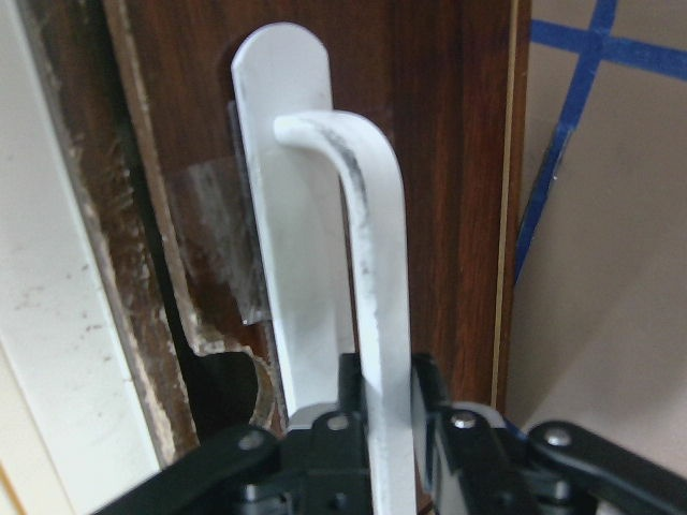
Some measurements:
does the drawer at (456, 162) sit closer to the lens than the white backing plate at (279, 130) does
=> no
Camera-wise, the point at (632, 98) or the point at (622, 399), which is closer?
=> the point at (632, 98)
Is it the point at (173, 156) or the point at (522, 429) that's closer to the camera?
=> the point at (173, 156)
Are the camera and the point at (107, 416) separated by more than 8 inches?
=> no
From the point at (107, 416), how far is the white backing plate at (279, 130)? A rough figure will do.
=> about 4 inches
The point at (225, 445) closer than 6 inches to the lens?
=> yes
